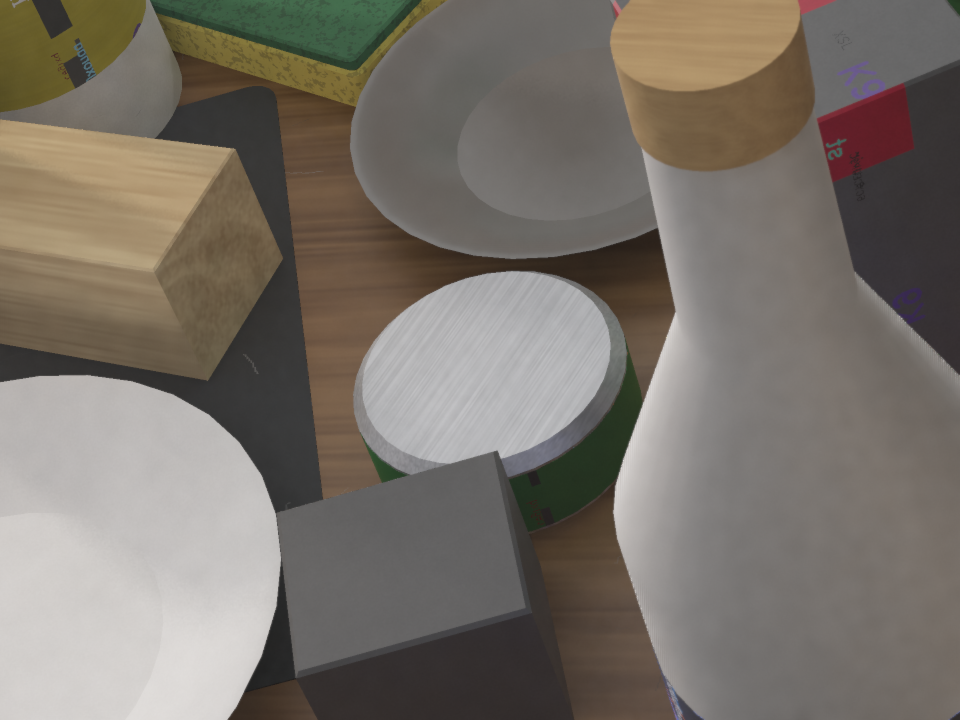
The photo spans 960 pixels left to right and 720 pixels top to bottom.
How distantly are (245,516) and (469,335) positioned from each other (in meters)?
0.09

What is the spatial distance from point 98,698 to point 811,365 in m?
0.35

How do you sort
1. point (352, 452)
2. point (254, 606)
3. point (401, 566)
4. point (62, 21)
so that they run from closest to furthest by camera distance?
point (401, 566) < point (254, 606) < point (352, 452) < point (62, 21)

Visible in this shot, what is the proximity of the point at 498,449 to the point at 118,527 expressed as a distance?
0.14 meters

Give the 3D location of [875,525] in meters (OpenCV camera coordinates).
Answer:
(0.070, 0.029, 0.411)

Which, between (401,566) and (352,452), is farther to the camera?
(352,452)

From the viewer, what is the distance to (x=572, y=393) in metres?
0.68

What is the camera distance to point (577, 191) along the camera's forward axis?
786mm

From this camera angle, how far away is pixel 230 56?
0.88 m

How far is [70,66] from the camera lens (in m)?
0.83

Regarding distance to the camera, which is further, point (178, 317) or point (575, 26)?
point (575, 26)

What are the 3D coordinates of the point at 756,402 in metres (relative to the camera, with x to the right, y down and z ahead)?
(0.048, 0.007, 0.401)

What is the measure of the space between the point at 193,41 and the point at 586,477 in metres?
0.29

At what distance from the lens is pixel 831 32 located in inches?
20.52

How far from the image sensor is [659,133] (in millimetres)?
364

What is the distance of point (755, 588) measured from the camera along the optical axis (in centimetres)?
41.7

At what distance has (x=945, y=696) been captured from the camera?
439 millimetres

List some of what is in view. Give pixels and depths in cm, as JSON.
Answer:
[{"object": "can", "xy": [504, 389], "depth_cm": 69.0}, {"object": "plate", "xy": [504, 132], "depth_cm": 81.6}]
